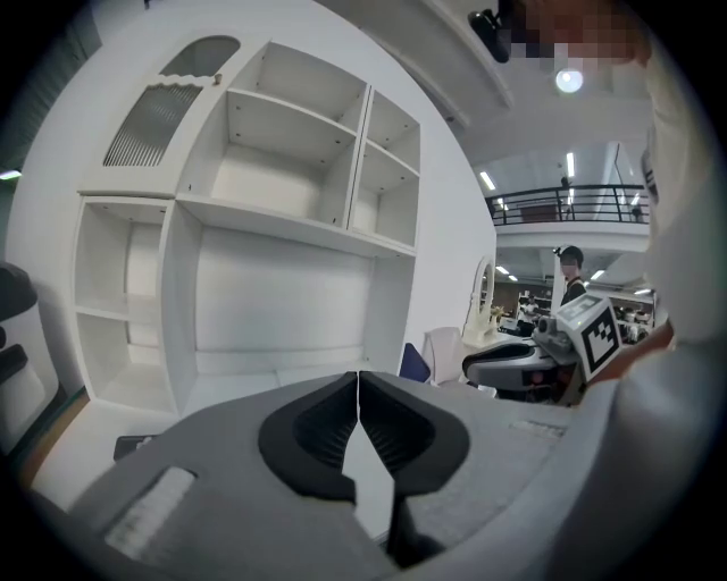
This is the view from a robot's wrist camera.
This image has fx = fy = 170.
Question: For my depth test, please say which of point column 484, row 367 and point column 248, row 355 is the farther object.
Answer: Probably point column 248, row 355.

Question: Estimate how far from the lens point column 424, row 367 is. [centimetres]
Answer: It's 99.9 cm away.

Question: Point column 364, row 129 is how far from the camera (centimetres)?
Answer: That's 43.3 cm.

